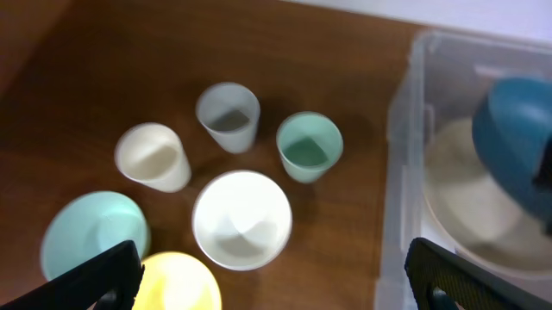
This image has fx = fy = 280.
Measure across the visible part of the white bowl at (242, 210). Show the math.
True size: about 12.2 cm
Edge pixels: (192, 220), (291, 220)
Apparent size = 291 - 192 = 99 px
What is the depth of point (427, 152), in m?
0.43
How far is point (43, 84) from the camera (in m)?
0.48
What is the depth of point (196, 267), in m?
0.33
